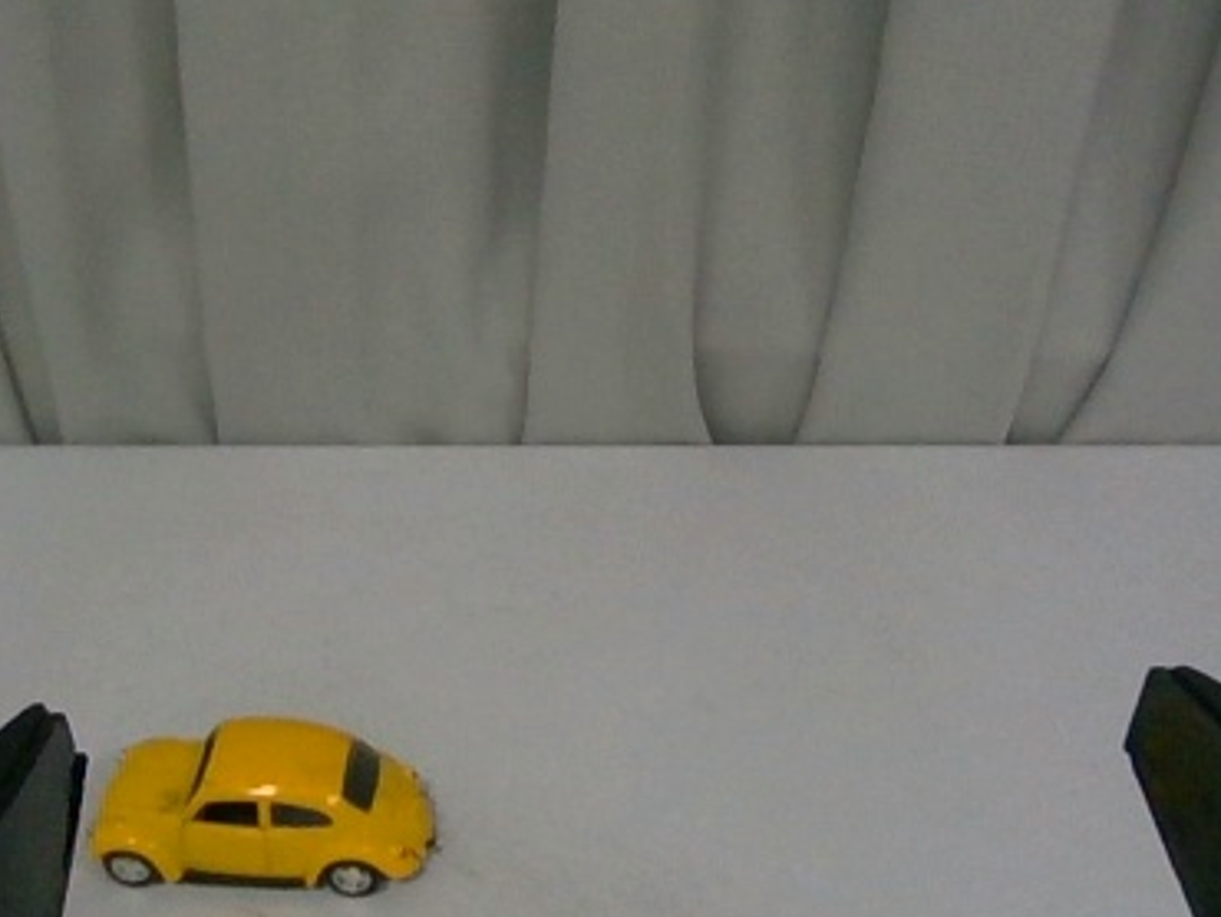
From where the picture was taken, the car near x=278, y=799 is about 38 cm away.
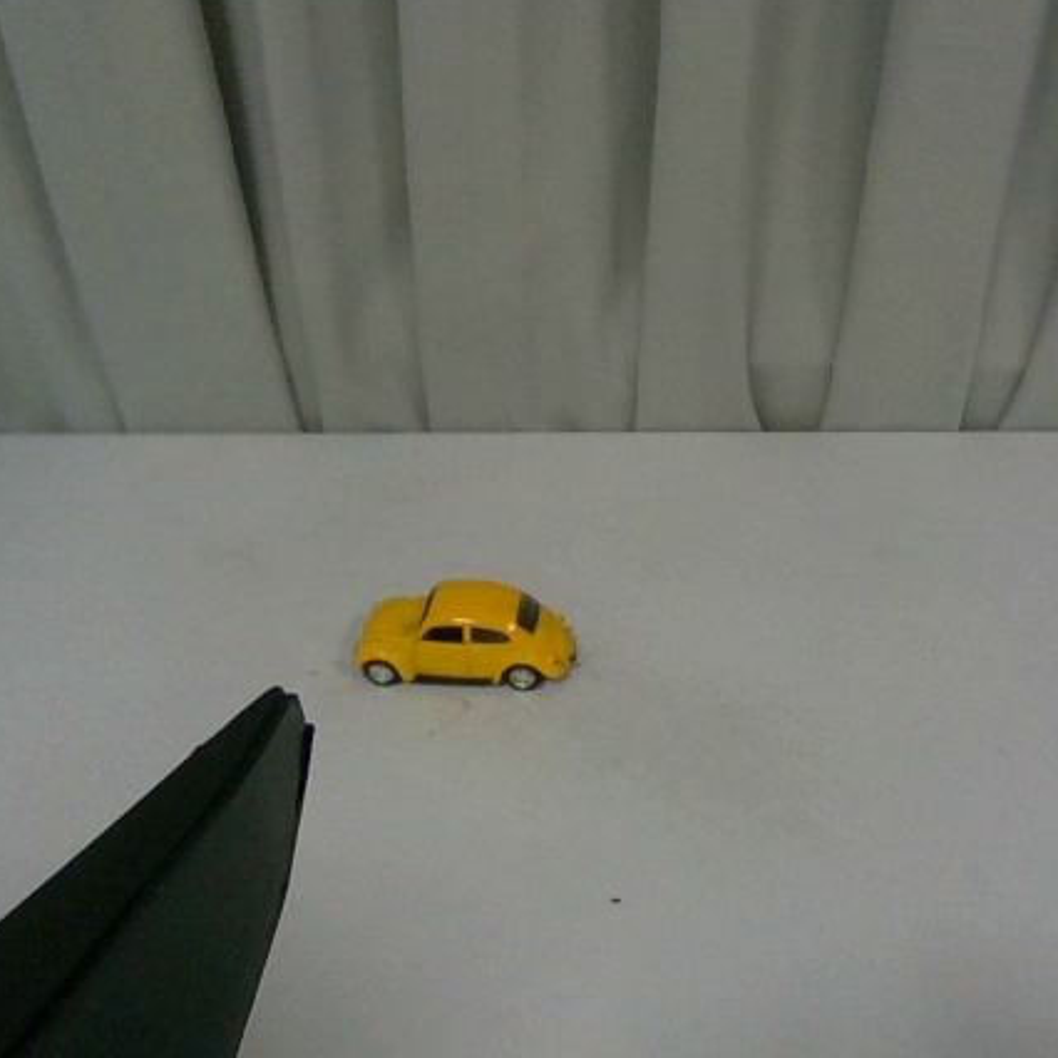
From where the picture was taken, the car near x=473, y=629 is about 44 cm away.
